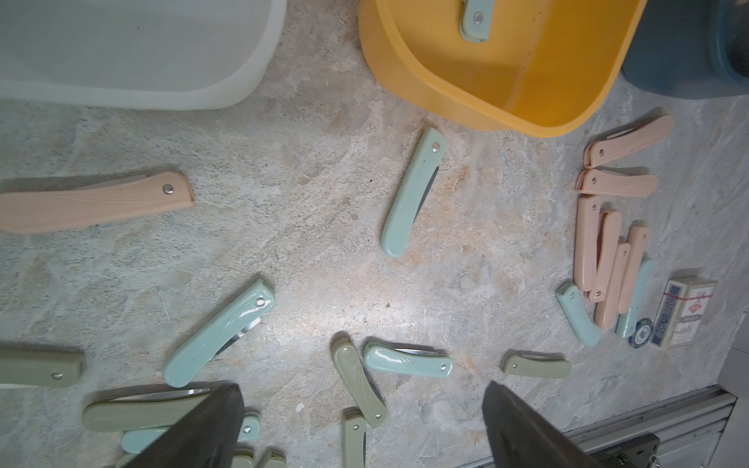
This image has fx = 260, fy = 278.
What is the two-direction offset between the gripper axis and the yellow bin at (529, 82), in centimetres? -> 13.1 cm right, 10.2 cm up
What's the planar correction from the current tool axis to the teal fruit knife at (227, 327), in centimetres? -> 10.1 cm left, 4.9 cm down
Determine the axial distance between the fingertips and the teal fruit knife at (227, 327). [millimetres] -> 84 mm
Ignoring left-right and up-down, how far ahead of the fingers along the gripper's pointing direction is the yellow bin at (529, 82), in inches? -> 7.1 in
